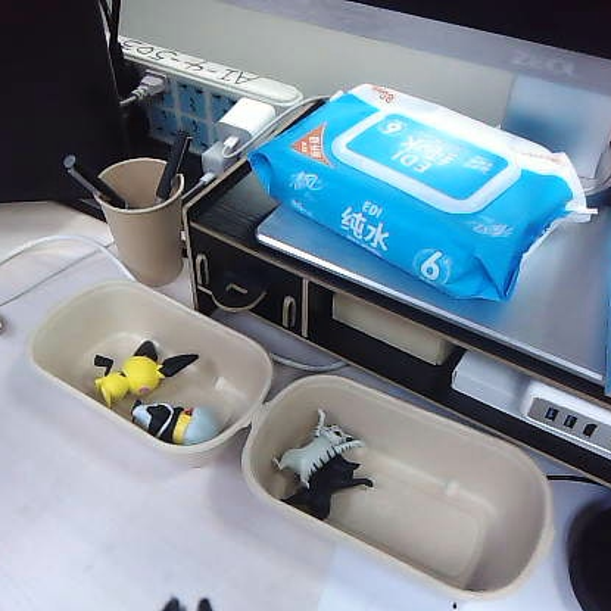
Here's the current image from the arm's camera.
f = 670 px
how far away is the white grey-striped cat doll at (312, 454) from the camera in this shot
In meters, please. 0.462 m
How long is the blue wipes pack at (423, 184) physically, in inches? 7.5 in
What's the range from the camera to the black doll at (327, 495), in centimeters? 45.3 cm
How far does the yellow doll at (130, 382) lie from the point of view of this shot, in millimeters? 508 mm
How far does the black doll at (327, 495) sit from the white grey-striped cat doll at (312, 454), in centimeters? 2.9 cm
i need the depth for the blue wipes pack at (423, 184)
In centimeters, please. 43.0 cm
